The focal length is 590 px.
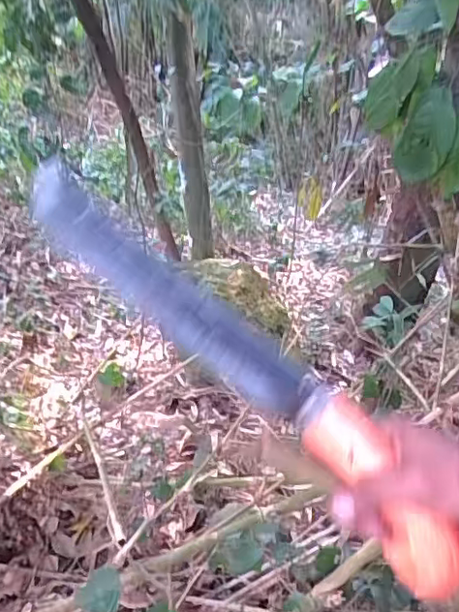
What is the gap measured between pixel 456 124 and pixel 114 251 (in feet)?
2.609

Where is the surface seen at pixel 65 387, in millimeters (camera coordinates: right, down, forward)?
(-672, 338, 2430)

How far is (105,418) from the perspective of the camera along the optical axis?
2003mm

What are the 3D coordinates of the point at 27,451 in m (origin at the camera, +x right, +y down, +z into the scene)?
(-0.547, 0.396, 1.595)

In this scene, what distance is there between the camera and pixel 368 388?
1.643m

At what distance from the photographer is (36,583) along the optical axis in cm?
140.6

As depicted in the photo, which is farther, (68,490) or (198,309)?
(68,490)

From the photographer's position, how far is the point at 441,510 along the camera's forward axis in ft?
1.136

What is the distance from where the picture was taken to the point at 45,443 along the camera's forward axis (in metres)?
1.621

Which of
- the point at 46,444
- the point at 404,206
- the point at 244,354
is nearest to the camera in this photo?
the point at 244,354

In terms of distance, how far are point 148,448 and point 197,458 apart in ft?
0.549

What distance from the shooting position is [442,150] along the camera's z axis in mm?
1010

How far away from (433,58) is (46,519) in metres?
1.350

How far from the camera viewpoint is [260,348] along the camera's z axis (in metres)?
0.395

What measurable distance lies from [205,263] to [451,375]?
37.63 inches

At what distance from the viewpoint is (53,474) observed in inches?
60.13

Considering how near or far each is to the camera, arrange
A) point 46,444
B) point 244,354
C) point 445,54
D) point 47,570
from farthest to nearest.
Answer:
point 46,444
point 47,570
point 445,54
point 244,354

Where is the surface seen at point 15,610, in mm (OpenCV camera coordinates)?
(-501, 714, 1353)

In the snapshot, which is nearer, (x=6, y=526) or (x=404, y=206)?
(x=6, y=526)

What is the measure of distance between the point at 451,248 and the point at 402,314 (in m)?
1.168

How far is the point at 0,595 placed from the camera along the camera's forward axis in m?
1.435

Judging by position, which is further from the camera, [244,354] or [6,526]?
[6,526]

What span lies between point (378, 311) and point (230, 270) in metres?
0.906
